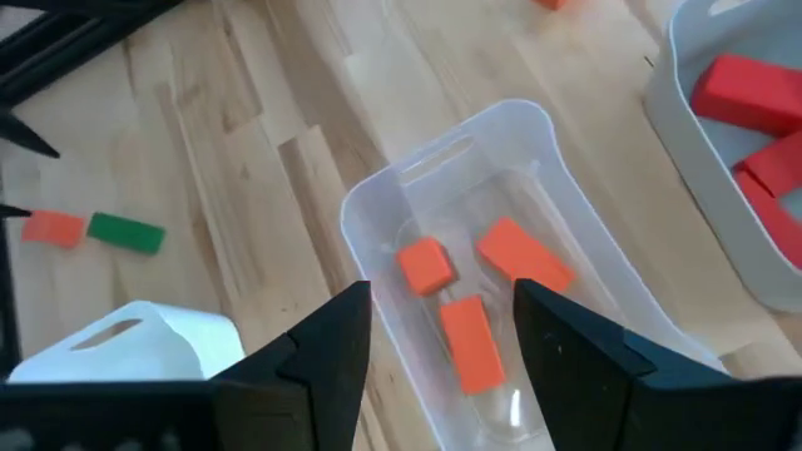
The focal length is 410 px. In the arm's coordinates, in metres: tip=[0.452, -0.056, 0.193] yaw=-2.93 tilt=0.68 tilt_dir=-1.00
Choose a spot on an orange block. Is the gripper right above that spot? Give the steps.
Orange block: pixel (524, 261)
Where the gripper would land: (497, 322)
Offset right in the image ≈ 0.023 m
Offset up in the image ≈ 0.038 m
Image right, in the arm's axes = (cos(yaw), sin(yaw)) = (cos(-2.93), sin(-2.93)) = (-0.978, -0.210)
Image up, in the arm's axes = (-sin(yaw), cos(yaw)) = (0.210, -0.978)
Move = offset right × image right + offset up × image up = 0.023 × (-0.978, -0.210) + 0.038 × (0.210, -0.978) = (-0.015, -0.042) m
Target = tip + move = (0.452, -0.056) + (-0.015, -0.042) = (0.437, -0.098) m
Distance to move = √((-0.015)² + (-0.042)²) = 0.045 m
Lined up (within 0.02 m)? 0.045 ≥ 0.02, so no
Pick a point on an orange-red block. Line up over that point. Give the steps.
Orange-red block: pixel (54, 227)
Where the gripper would land: (497, 322)
Offset right in the image ≈ -0.406 m
Offset up in the image ≈ 0.089 m
Image right, in the arm's axes = (cos(yaw), sin(yaw)) = (cos(-2.93), sin(-2.93)) = (-0.978, -0.210)
Image up, in the arm's axes = (-sin(yaw), cos(yaw)) = (0.210, -0.978)
Move = offset right × image right + offset up × image up = -0.406 × (-0.978, -0.210) + 0.089 × (0.210, -0.978) = (0.416, -0.002) m
Target = tip + move = (0.452, -0.056) + (0.416, -0.002) = (0.868, -0.058) m
Distance to move = √(0.416² + (-0.002)²) = 0.416 m
Lined up before moving (within 0.02 m)? 0.416 ≥ 0.02, so no
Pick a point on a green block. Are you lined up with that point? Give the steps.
Green block: pixel (129, 233)
Where the gripper would land: (497, 322)
Offset right in the image ≈ -0.333 m
Offset up in the image ≈ 0.083 m
Image right, in the arm's axes = (cos(yaw), sin(yaw)) = (cos(-2.93), sin(-2.93)) = (-0.978, -0.210)
Image up, in the arm's axes = (-sin(yaw), cos(yaw)) = (0.210, -0.978)
Move = offset right × image right + offset up × image up = -0.333 × (-0.978, -0.210) + 0.083 × (0.210, -0.978) = (0.343, -0.011) m
Target = tip + move = (0.452, -0.056) + (0.343, -0.011) = (0.795, -0.067) m
Distance to move = √(0.343² + (-0.011)²) = 0.343 m
Lined up (within 0.02 m)? 0.343 ≥ 0.02, so no
